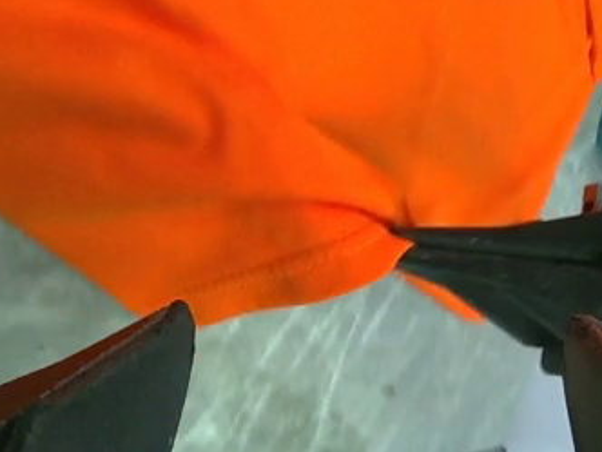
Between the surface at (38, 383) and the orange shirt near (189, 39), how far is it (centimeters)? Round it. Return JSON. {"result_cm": 14}
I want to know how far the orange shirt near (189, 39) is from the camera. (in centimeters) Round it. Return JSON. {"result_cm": 23}
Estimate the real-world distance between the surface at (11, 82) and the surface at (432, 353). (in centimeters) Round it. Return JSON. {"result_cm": 40}
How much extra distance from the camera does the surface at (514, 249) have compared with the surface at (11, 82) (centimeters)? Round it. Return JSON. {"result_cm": 3}
